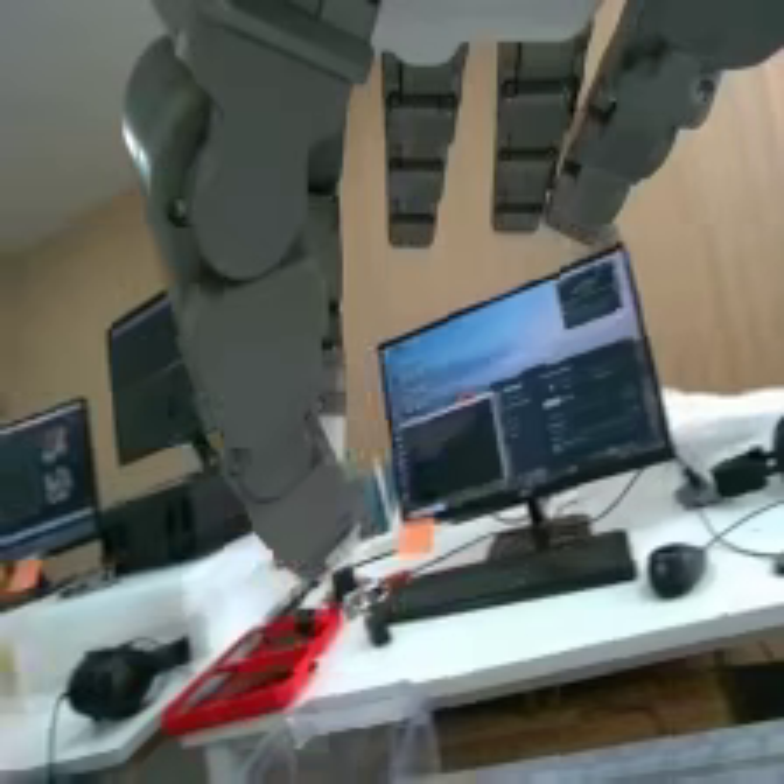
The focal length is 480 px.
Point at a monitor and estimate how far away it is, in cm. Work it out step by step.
Location: (551, 386)
Opposite edges: (393, 426), (648, 351)
Size in pixels = √((648 - 393)² + (426 - 351)²) = 266 px
Actual size ≈ 52.7 cm
Distance = focal length · actual size / size in pixels = 480 · 52.7 / 266 = 95.1 cm
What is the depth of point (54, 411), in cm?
142.8
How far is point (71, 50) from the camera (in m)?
2.635
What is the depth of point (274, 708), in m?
0.661
